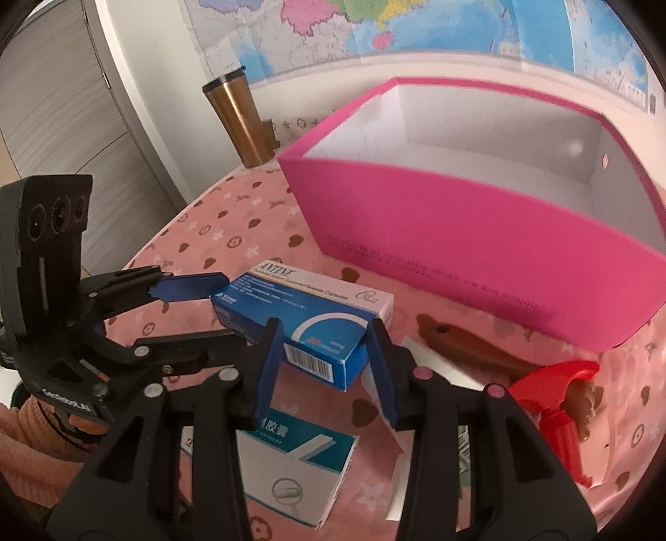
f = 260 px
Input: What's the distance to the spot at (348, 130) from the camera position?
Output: 22.9 cm.
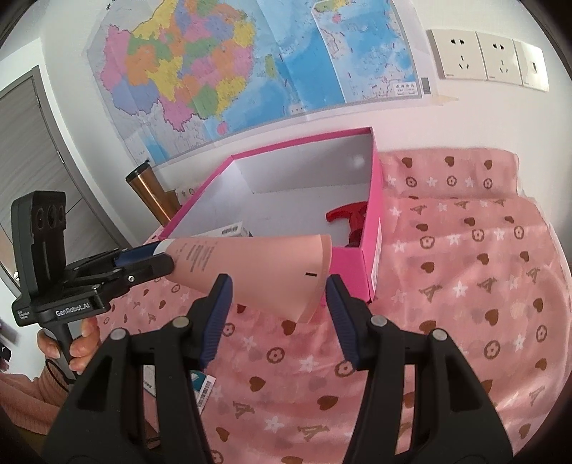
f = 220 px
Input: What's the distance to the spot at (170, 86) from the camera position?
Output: 41.5 cm.
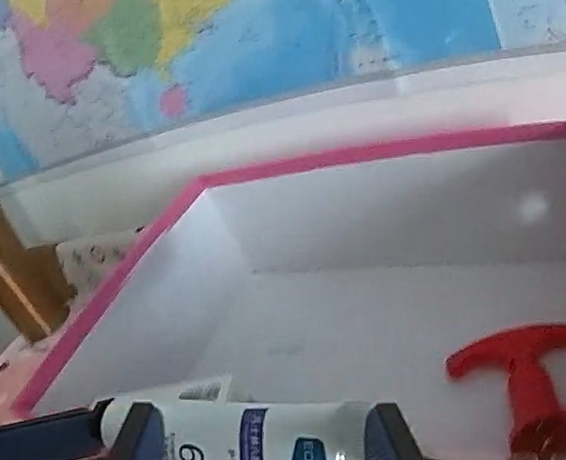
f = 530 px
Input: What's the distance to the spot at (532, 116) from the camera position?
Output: 31.3 cm.
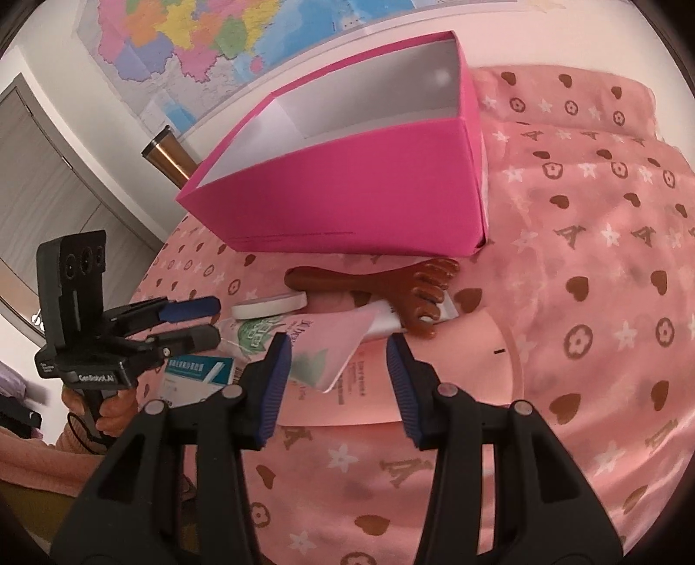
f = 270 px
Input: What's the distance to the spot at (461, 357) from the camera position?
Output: 12.9 cm.
